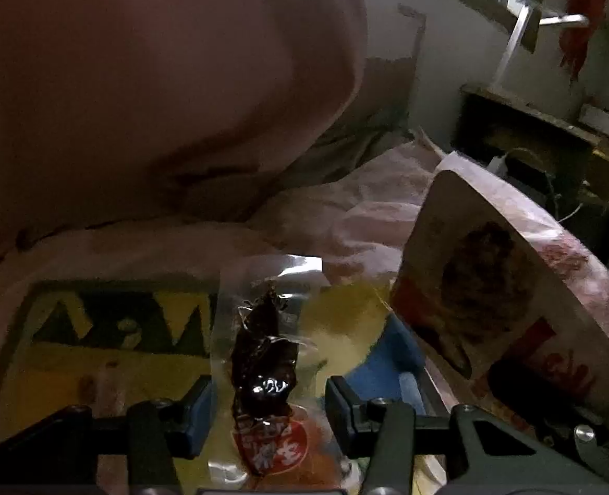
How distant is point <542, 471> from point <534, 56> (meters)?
Around 1.399 meters

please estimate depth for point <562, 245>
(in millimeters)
Around 439 millimeters

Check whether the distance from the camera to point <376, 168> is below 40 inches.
Yes

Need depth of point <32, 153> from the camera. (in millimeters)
Around 418 millimeters

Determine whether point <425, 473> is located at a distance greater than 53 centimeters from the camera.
No

